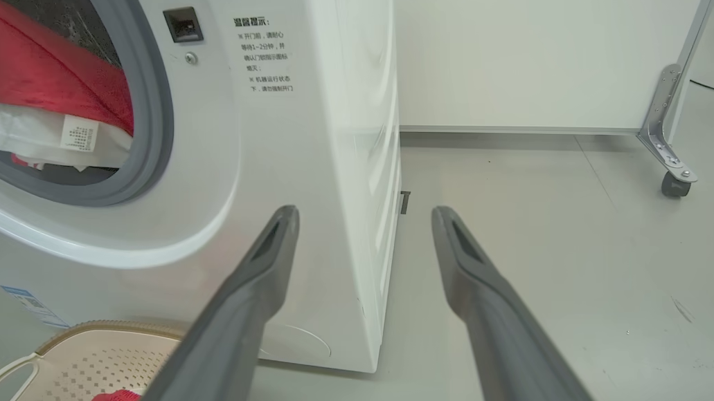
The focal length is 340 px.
What's the depth to the washing machine at (296, 144) (cm)? Just the number. Answer: 23.8
Which is farther out, the point at (2, 72) or the point at (402, 91)? Answer: point at (402, 91)
closest to cam between the grey seal at (151, 108) and the point at (425, 325)? Answer: grey seal at (151, 108)
Is the point at (127, 293) more in the foreground than the point at (458, 61)? (yes/no) Answer: yes
